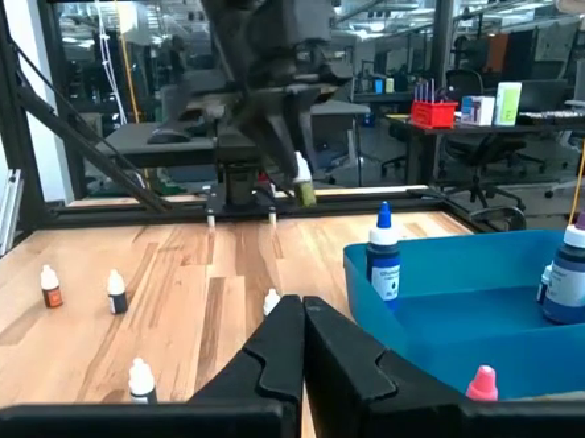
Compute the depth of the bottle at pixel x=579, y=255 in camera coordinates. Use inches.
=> around 15.5 inches
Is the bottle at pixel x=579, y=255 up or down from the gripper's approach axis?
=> down
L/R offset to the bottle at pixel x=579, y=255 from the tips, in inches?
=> 11.2 inches to the right
